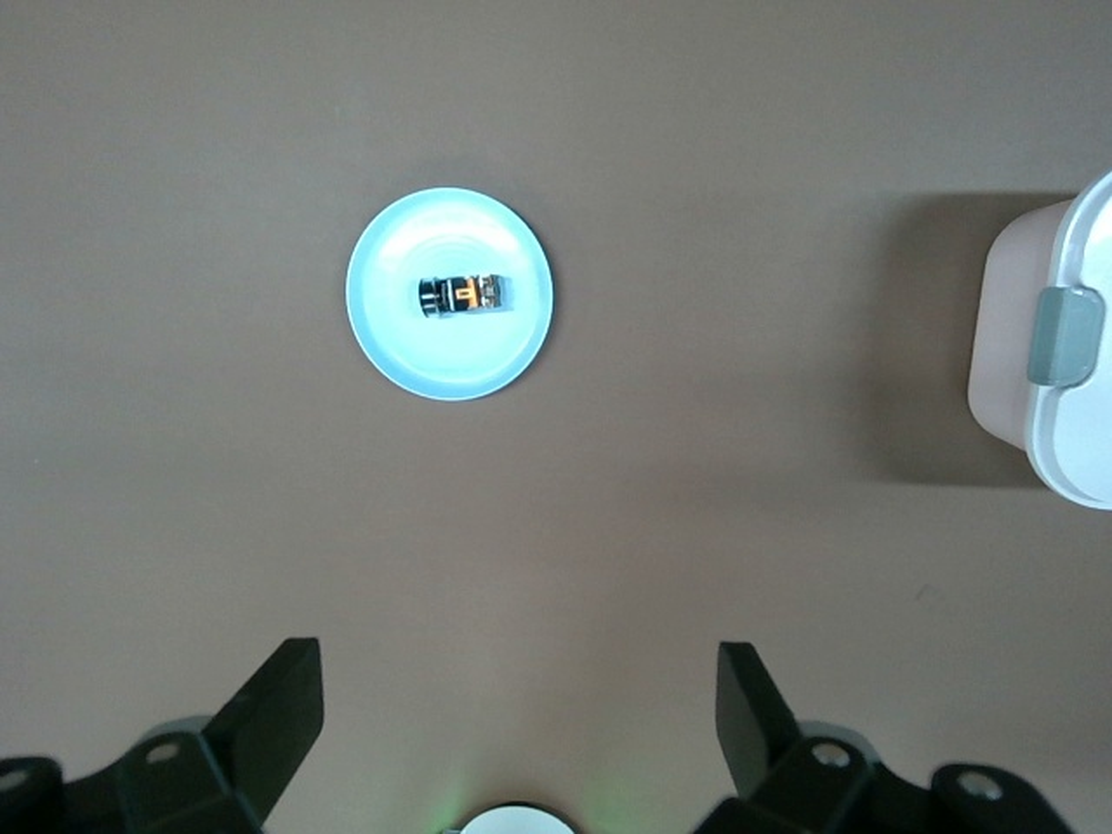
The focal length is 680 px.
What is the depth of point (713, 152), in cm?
57.5
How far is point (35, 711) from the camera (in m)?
0.729
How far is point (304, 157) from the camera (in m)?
0.597
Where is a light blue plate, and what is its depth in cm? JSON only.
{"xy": [442, 233], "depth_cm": 59.9}
